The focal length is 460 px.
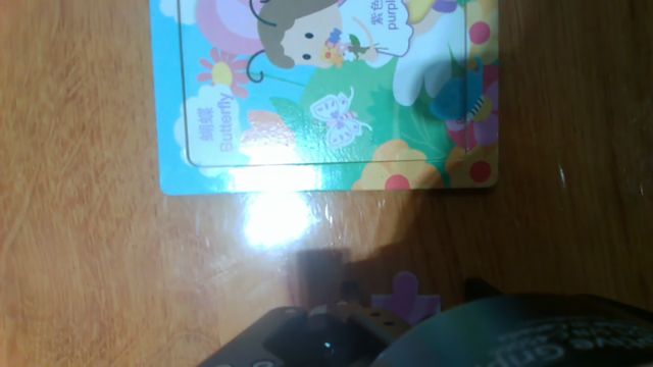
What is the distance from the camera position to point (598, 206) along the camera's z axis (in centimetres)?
20.5

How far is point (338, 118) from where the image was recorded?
0.202 m

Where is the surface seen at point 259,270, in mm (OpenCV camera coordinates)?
(-34, 39, 211)

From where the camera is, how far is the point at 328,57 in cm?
20.0

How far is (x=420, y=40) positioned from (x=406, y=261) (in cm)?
9.8

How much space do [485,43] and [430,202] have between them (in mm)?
72

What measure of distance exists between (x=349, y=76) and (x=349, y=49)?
0.012m

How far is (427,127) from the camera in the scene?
0.659 feet

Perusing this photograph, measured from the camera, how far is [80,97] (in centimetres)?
20.8

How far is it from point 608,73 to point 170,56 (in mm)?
190

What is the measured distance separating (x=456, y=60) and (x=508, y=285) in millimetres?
103

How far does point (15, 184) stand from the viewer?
212 mm

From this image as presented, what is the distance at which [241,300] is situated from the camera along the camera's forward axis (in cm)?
21.2

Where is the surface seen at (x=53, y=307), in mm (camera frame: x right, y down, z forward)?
(-130, 57, 215)

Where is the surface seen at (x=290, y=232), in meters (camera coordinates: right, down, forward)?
(-0.019, 0.022, 0.210)

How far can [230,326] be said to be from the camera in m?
0.213

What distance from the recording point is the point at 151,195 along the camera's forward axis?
0.690ft

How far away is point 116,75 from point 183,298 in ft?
0.344
